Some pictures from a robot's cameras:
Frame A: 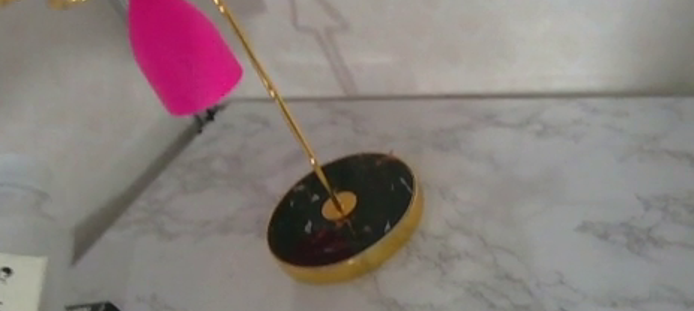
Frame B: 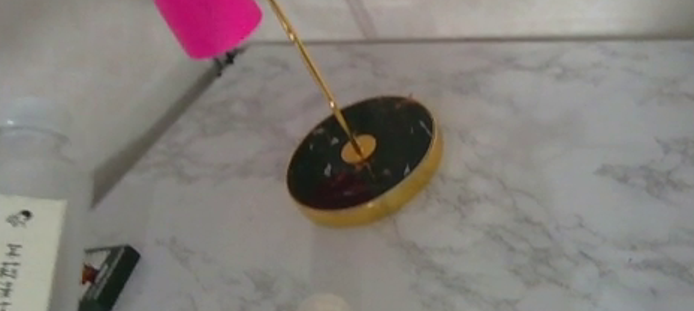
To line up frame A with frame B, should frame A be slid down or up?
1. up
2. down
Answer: 1
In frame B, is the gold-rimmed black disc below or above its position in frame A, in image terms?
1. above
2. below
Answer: 1
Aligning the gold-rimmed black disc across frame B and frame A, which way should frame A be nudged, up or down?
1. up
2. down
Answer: 1
